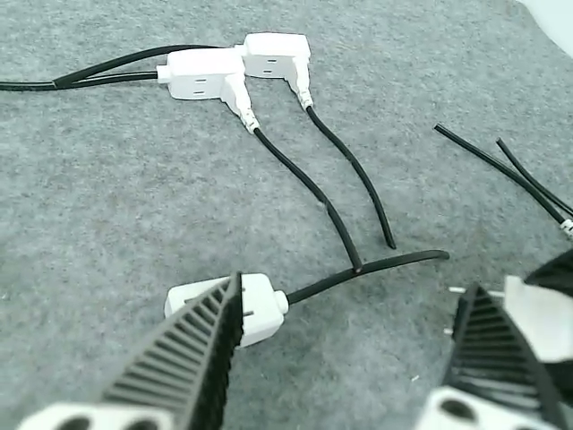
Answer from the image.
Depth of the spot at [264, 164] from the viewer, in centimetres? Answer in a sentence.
From the viewpoint of this photo, the spot at [264, 164] is 23 cm away.
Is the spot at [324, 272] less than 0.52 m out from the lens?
yes
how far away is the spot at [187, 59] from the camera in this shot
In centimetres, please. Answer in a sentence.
The distance from the camera to the spot at [187, 59] is 22 cm.
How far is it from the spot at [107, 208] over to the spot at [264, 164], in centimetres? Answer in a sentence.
As the crow flies, the spot at [107, 208] to the spot at [264, 164] is 8 cm.
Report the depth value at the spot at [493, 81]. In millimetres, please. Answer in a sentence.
The spot at [493, 81] sits 314 mm from the camera.
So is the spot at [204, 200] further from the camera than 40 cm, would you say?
no
